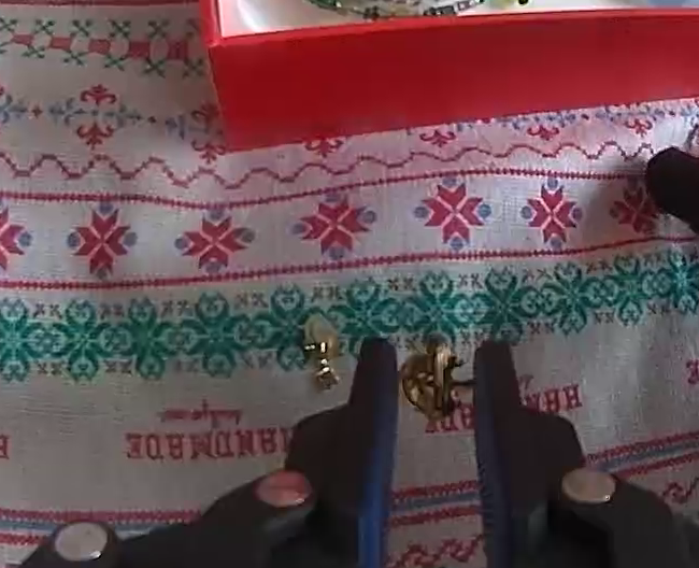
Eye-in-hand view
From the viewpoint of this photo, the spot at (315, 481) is 8.6 centimeters away.
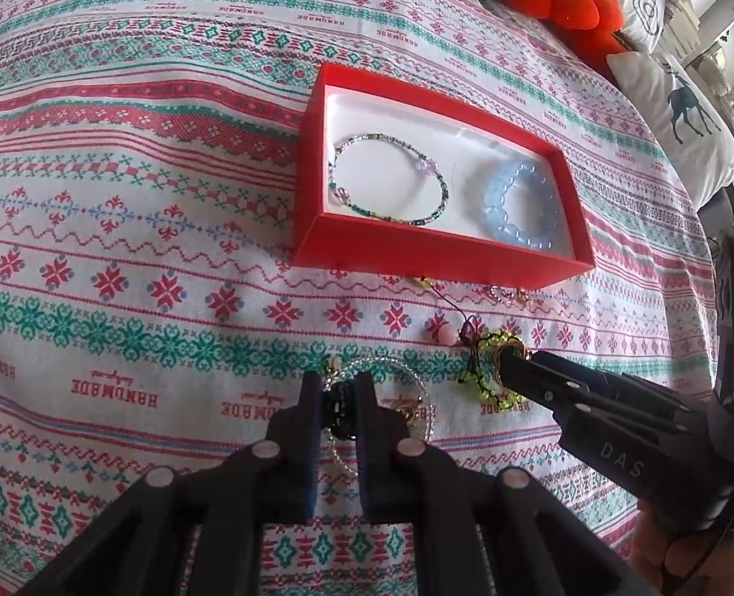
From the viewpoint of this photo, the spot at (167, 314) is 13.4 centimeters away.
